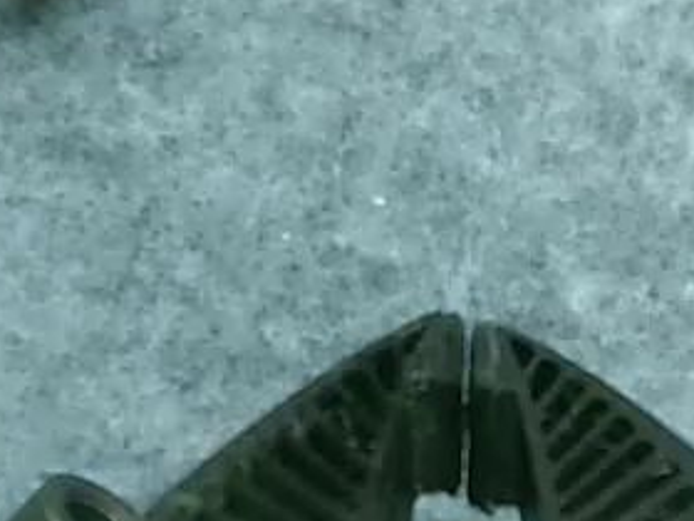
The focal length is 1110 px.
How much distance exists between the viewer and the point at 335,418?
10.9cm

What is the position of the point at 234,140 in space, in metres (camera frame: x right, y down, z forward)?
(-0.014, -0.015, 0.146)

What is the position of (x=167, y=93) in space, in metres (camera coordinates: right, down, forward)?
(-0.023, -0.022, 0.148)

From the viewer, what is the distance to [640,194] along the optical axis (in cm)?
13.6

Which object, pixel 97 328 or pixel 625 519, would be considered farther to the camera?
pixel 97 328

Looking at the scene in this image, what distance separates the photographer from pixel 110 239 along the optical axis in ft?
0.488

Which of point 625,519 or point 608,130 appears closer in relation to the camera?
point 625,519

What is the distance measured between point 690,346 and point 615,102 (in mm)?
32

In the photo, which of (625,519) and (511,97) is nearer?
(625,519)

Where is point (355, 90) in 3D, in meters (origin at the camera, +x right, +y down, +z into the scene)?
(0.001, -0.022, 0.143)

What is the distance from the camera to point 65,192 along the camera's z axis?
0.493 ft

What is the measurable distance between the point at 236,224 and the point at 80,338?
23 mm

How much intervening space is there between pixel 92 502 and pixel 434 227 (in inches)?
1.97

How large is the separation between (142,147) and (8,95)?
0.019m

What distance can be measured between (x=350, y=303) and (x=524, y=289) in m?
0.022

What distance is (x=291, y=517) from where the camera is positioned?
0.097 m

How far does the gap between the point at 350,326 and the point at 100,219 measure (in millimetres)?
35

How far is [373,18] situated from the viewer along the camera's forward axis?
14.3cm

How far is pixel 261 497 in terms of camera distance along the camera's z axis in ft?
0.325

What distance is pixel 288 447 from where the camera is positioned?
0.105 m

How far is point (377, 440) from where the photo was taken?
10.6cm
